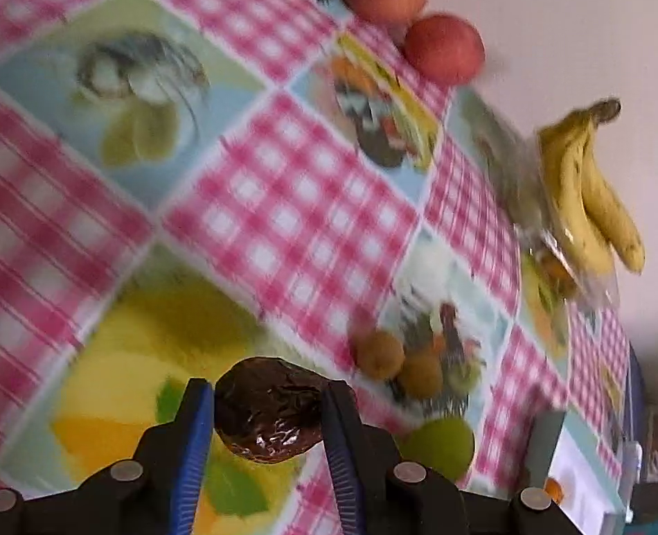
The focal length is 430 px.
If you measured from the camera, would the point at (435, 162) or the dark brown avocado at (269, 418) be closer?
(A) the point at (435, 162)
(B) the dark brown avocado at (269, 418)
(B) the dark brown avocado at (269, 418)
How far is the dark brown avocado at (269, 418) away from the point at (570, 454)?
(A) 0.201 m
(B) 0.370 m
(B) 0.370 m
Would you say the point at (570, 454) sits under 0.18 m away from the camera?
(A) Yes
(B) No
(B) No
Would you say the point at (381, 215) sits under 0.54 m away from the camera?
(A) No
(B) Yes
(B) Yes
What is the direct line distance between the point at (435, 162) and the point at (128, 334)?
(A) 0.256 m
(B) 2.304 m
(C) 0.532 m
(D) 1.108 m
(A) 0.256 m
